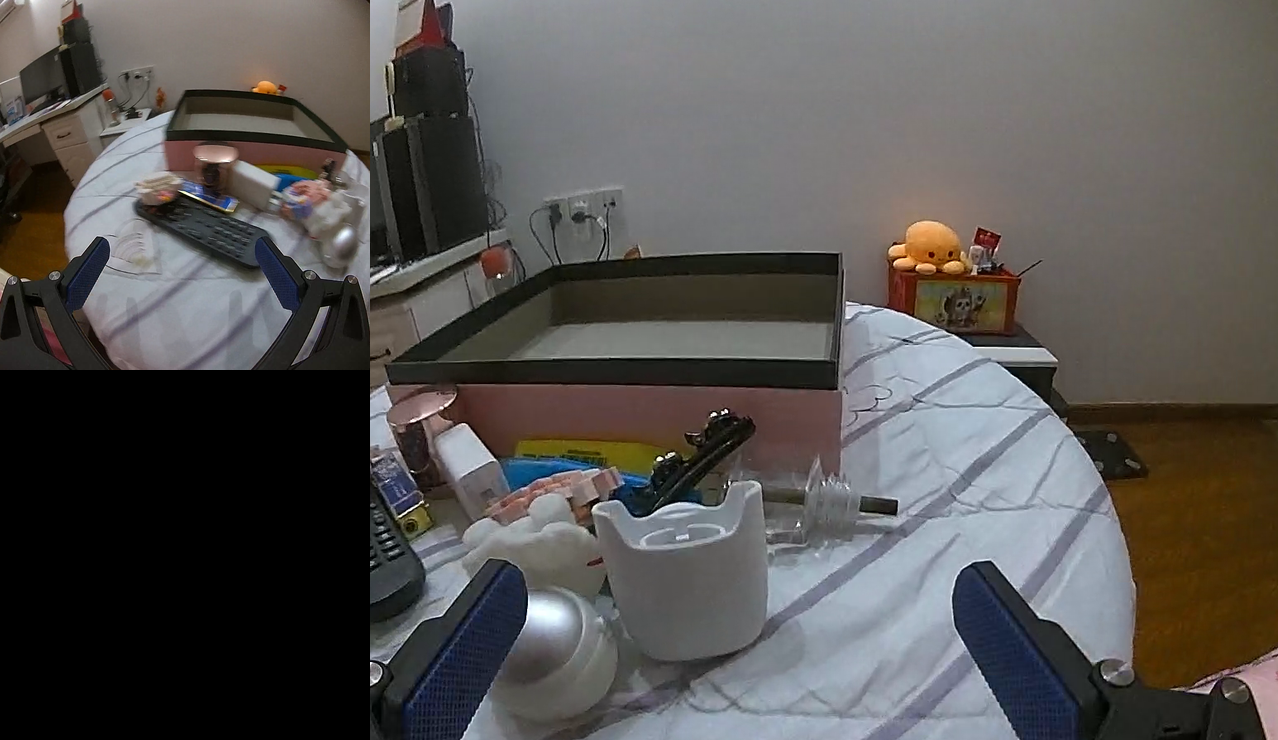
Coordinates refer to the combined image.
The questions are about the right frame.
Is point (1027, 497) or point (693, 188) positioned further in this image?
point (693, 188)

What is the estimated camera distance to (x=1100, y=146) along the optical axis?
128.6 centimetres

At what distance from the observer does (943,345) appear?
38.2 centimetres

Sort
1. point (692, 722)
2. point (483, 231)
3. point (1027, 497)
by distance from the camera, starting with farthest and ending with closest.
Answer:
point (483, 231)
point (1027, 497)
point (692, 722)

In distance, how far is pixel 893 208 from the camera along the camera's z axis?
1.34 meters

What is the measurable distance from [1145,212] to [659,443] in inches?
67.36

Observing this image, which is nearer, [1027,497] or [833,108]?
[1027,497]

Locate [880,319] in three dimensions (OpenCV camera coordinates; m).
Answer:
(0.048, -0.043, 0.433)

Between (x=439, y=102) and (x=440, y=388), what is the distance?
122.5cm

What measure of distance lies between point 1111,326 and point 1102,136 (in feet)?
2.01

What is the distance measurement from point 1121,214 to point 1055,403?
27.87 inches

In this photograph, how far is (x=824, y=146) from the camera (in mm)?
1263

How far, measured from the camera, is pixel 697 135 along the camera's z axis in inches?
48.07

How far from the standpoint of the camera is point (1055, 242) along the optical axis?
140.2cm

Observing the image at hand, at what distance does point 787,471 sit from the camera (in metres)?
0.22

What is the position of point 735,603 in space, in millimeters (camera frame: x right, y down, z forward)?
(-25, 69, 139)

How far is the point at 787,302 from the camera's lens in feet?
1.40
